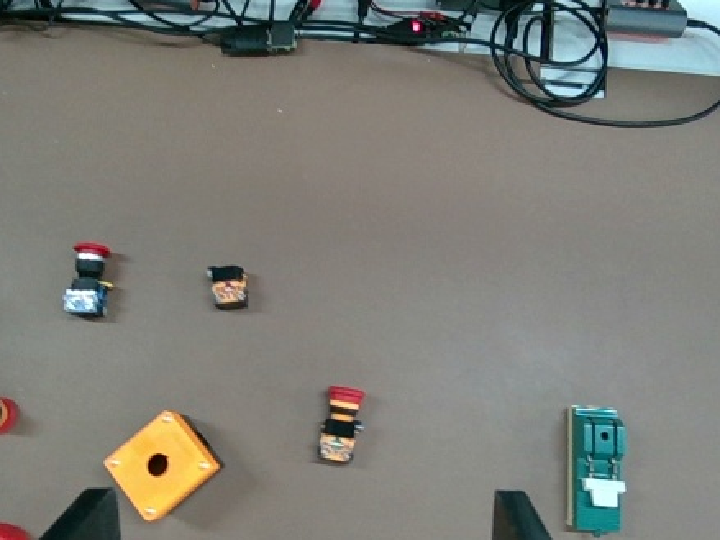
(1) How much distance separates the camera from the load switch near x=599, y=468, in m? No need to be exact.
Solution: Approximately 0.61m
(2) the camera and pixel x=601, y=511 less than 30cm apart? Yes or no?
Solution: No
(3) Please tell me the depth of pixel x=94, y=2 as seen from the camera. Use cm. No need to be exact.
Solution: Approximately 82cm
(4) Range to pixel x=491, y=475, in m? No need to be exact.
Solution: Approximately 0.65m
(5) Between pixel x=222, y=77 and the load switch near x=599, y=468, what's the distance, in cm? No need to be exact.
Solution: Approximately 61cm
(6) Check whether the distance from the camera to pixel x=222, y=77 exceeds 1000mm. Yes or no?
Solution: No
